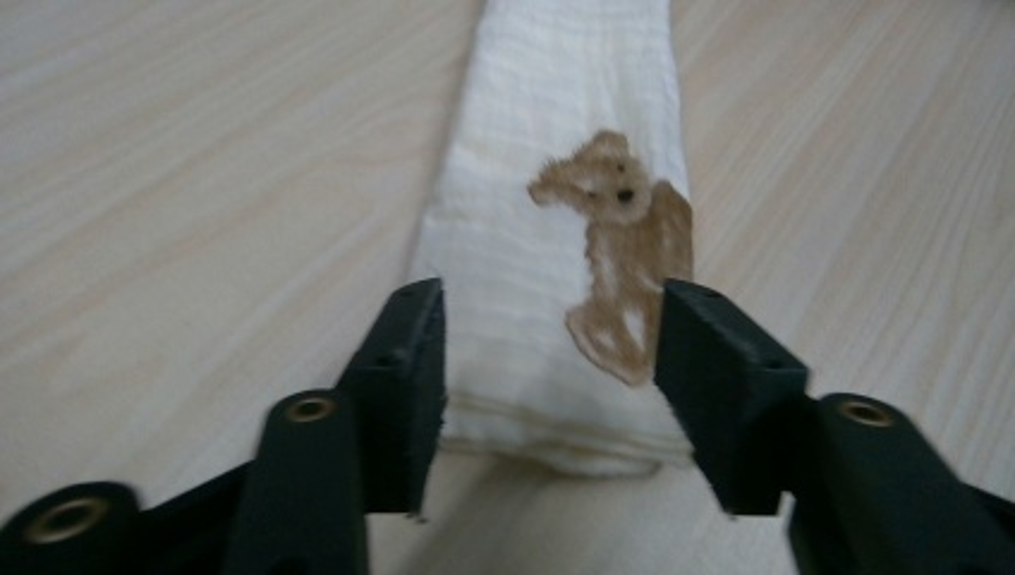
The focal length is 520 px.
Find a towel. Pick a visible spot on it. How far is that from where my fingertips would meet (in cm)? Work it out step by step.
Where the fingertips would meet: pixel (552, 322), depth ≈ 11.4 cm
Towel: pixel (554, 228), depth ≈ 16.6 cm
Ahead = object depth − fingertip depth = 16.6 − 11.4 = 5.2 cm
Right of the fingertips ≈ 0.5 cm
Down from the fingertips ≈ -2.6 cm
Distance = √(ahead² + right² + down²) = √(5.2² + 0.5² + (-2.6)²) = 5.8 cm
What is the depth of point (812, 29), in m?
0.22
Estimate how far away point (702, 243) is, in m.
0.17
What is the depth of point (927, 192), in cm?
18.3
